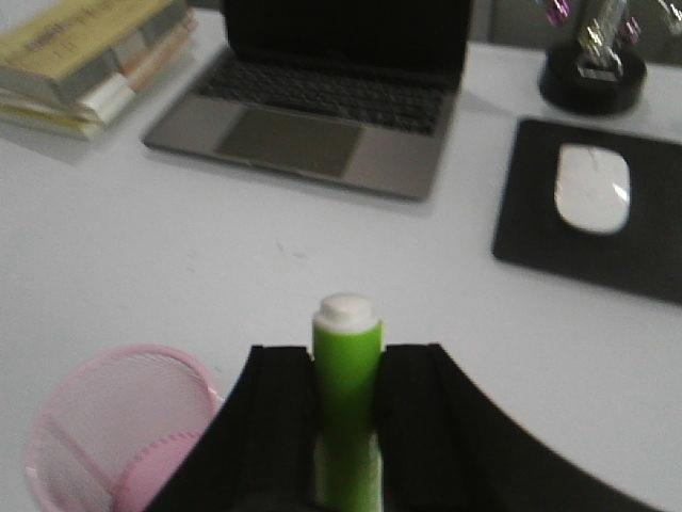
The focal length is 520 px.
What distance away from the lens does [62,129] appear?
0.565 m

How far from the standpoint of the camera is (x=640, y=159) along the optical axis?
1.690 feet

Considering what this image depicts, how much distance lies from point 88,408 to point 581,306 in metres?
0.341

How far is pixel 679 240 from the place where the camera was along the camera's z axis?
0.442 meters

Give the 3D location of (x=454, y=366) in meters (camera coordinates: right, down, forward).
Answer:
(0.023, 0.024, 0.103)

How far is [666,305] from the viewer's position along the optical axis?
15.74 inches

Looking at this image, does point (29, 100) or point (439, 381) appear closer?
point (439, 381)

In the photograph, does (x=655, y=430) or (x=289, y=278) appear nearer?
(x=655, y=430)

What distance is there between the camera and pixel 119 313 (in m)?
0.414

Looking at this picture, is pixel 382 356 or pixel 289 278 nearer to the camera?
pixel 382 356

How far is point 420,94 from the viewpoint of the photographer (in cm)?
59.0

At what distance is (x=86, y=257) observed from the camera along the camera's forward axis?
17.88 inches

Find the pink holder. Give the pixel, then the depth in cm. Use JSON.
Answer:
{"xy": [113, 433], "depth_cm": 28.9}

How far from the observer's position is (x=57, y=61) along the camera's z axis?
21.32 inches

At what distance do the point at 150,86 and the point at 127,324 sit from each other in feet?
1.134

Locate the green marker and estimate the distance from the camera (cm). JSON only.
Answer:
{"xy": [346, 373], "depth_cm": 10.7}

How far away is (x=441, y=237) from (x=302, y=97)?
0.248 m

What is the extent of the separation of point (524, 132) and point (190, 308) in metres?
0.379

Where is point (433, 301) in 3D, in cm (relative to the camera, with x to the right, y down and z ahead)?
(7.5, 4.5, 41.1)
